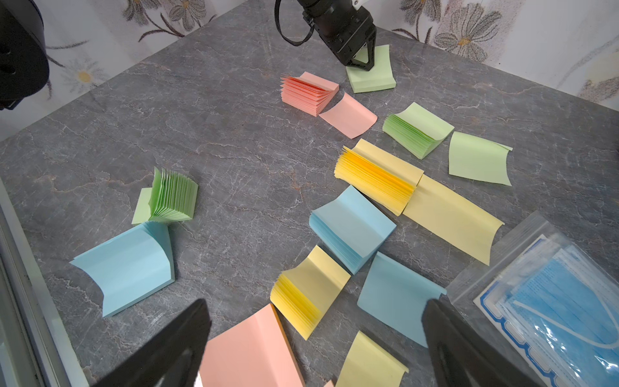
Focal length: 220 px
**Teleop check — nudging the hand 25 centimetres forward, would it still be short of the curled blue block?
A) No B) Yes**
A) No

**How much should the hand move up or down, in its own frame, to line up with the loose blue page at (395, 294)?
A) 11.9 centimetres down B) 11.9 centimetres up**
A) 11.9 centimetres down

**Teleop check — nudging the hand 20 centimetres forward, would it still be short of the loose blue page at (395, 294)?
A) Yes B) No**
B) No

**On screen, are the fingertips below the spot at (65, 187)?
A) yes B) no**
A) yes

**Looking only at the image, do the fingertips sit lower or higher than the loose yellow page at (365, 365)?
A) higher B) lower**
A) higher

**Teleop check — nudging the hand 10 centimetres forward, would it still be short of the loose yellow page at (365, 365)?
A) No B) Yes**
A) No

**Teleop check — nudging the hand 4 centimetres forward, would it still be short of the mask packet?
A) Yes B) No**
A) Yes

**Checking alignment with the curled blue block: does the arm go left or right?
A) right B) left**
B) left

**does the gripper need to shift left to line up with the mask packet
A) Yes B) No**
B) No

